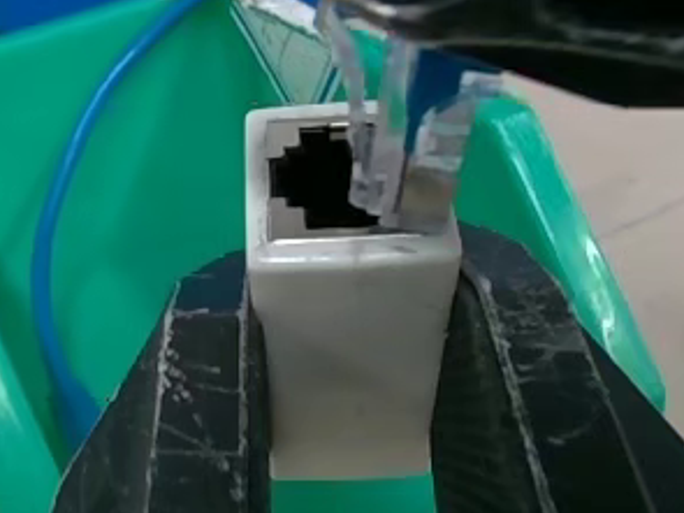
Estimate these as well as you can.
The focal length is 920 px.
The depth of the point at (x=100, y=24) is 0.241 meters.
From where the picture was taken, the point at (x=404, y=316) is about 0.080 meters away.
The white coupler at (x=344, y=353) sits 0.082 meters from the camera.
